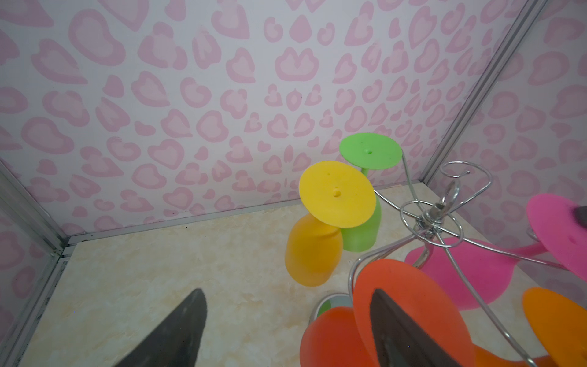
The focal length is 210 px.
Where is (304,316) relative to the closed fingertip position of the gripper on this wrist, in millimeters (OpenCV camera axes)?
(41, 209, 334)

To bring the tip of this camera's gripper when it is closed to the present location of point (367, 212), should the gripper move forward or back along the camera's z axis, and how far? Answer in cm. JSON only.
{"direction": "forward", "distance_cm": 9.5}

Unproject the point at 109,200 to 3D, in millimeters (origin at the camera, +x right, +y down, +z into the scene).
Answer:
(-433, 38, 504)

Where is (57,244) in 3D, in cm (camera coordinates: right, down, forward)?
(-55.7, 13.9, 49.8)

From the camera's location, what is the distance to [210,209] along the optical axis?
61.7 centimetres

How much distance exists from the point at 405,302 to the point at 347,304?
0.342 m

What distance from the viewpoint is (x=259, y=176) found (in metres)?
0.602

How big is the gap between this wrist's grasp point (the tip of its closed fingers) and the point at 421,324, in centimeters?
10.3

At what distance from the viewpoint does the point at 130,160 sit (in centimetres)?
46.5

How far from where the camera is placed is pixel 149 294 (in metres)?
0.431

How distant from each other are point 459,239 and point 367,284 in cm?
11.9

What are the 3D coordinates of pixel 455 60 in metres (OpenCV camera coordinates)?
(0.470, -0.318, 0.564)

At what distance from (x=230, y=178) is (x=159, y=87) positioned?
255 millimetres

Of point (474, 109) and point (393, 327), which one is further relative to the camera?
point (474, 109)

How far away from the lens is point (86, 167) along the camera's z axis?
1.457ft

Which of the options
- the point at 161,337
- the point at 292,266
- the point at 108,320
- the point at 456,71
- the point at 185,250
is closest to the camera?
the point at 161,337

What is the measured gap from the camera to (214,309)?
16.61 inches

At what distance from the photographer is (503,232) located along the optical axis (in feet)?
2.092

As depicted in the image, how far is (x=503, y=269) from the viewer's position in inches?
8.99

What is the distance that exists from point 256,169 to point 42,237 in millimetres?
516

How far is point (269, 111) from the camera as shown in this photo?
497 millimetres

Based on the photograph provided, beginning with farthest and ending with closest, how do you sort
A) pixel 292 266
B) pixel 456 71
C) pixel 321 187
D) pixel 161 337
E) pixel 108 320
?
pixel 456 71 > pixel 108 320 > pixel 292 266 > pixel 321 187 > pixel 161 337

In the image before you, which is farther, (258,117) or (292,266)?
(258,117)

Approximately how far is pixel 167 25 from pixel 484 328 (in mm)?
843

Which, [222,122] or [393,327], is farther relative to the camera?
[222,122]

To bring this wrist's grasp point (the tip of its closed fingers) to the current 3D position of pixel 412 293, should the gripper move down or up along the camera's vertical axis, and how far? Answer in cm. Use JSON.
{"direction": "down", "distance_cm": 2.1}

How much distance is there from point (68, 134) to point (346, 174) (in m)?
0.529
